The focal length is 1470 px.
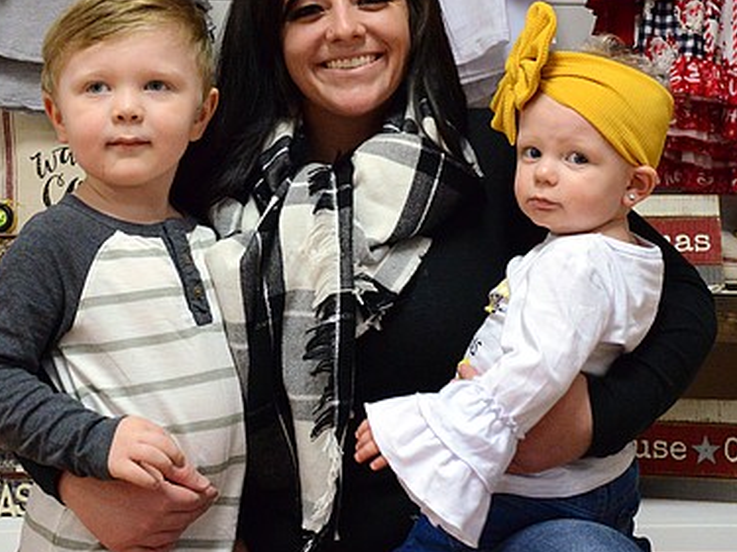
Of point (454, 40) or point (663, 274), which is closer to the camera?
point (663, 274)

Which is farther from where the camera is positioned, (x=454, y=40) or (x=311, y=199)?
(x=454, y=40)

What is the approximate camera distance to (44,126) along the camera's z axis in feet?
8.76

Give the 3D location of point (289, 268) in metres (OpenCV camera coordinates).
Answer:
(-0.08, -0.01, 1.56)

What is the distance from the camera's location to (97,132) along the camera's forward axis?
4.82 feet

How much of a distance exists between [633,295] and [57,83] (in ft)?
2.08

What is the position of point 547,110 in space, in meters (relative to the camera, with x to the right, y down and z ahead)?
(0.18, -0.17, 1.51)

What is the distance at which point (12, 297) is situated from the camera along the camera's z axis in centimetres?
141

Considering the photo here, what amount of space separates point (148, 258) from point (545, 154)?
42 cm

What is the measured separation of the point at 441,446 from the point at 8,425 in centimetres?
40

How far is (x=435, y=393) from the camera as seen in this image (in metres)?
1.50

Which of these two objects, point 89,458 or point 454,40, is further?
point 454,40

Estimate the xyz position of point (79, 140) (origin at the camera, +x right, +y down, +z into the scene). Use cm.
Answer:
(-29, -14, 148)

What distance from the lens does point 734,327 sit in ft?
7.38

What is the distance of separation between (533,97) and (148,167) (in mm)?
406

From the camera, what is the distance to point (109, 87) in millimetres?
1492

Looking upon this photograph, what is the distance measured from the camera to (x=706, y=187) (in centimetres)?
275

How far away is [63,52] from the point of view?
59.2 inches

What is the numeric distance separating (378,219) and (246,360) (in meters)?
0.21

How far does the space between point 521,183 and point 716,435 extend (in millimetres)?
1046

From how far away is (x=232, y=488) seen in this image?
1.52m
